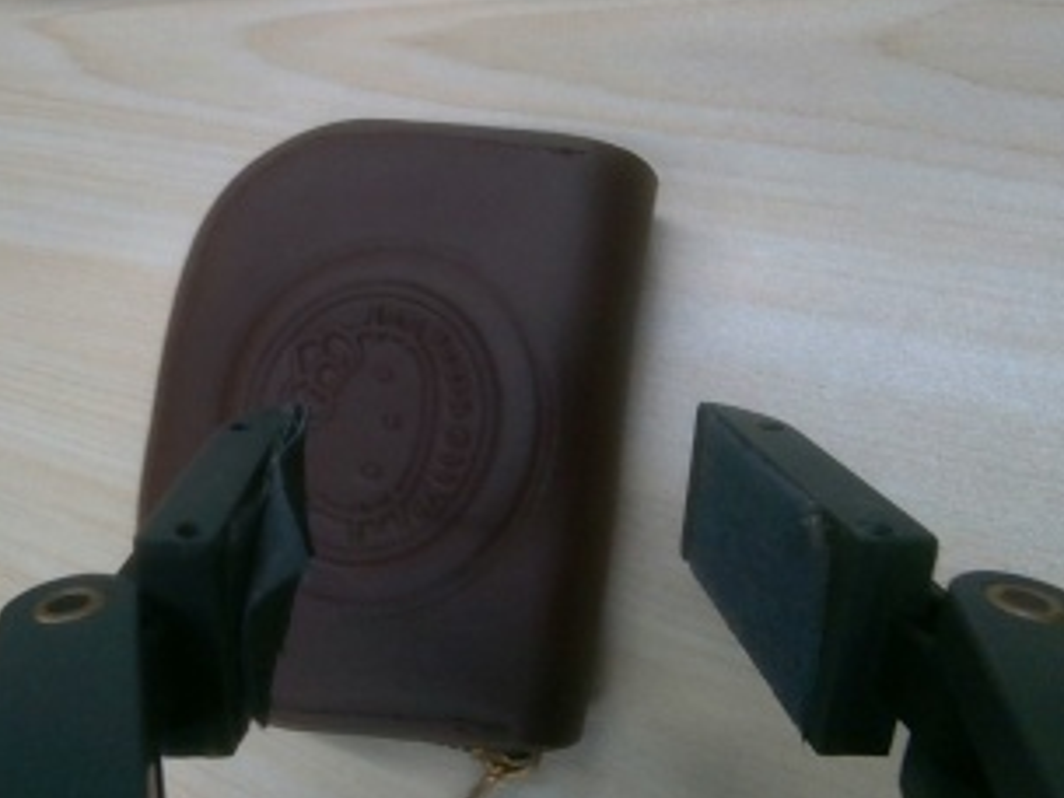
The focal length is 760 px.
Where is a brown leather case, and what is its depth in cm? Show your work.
Pixel: (407, 292)
Edges: (348, 730), (425, 126)
Size in the image = √((425 − 348)² + (730 − 126)²) = 609 px
True size ≈ 11.4 cm
Distance = focal length × true size / size in the image = 760 × 11.4 / 609 = 14.2 cm
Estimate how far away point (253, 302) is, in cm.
15.5
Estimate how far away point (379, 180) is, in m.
0.149
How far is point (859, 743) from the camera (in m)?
0.073
